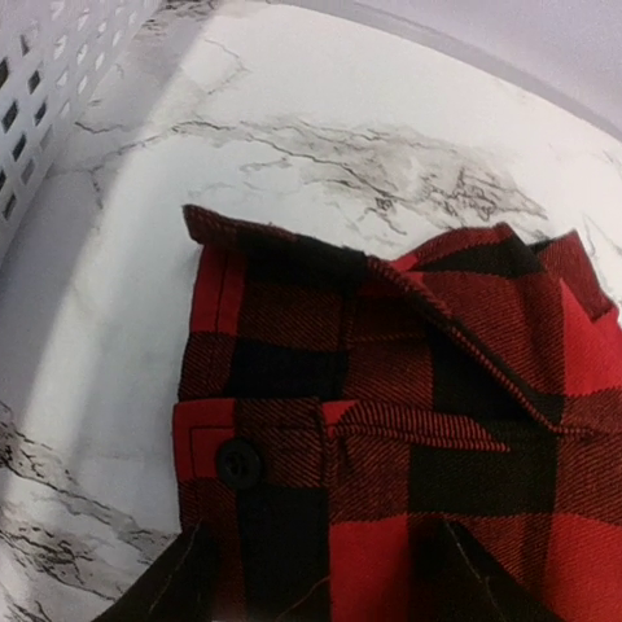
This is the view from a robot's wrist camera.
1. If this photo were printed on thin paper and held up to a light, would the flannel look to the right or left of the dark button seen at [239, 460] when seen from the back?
left
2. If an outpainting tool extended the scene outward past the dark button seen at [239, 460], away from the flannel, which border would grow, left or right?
left
